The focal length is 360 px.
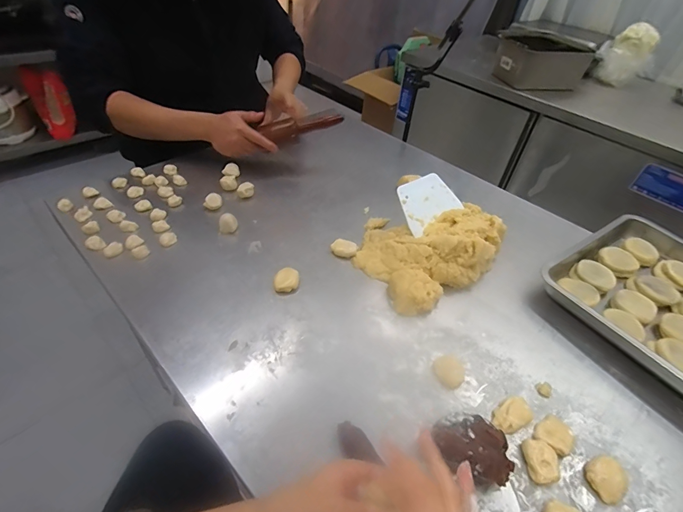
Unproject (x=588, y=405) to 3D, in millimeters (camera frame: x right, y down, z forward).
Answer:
(331, 200, 487)

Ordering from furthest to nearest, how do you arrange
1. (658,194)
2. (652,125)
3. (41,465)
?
1. (652,125)
2. (658,194)
3. (41,465)

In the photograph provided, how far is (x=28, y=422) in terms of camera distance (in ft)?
3.710

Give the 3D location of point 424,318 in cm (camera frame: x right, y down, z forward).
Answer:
(13.1, 9.8, 57.0)

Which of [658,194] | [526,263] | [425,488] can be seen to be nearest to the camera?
[425,488]

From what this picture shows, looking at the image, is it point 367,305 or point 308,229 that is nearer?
point 367,305

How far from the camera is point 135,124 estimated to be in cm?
78.4

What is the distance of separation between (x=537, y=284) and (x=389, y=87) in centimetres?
159.8

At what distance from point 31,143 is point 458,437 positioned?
2.345 m

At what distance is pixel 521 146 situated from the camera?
1.576 meters

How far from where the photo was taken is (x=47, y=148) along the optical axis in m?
1.873

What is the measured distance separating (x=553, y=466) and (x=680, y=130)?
1737 millimetres

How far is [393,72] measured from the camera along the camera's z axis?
2.266 meters

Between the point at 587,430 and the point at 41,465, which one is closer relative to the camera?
the point at 587,430

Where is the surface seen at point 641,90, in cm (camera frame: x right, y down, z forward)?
(130.2, -71.8, 157.8)

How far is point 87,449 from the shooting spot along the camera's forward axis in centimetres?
117.8

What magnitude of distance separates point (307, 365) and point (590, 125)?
61.47 inches

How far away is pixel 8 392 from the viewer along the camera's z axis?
4.005 feet

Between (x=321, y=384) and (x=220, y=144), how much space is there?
591 mm

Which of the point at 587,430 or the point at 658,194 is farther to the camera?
the point at 658,194

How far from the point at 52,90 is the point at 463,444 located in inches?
90.05

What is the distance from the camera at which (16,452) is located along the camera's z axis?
108.6cm

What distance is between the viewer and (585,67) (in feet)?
4.791
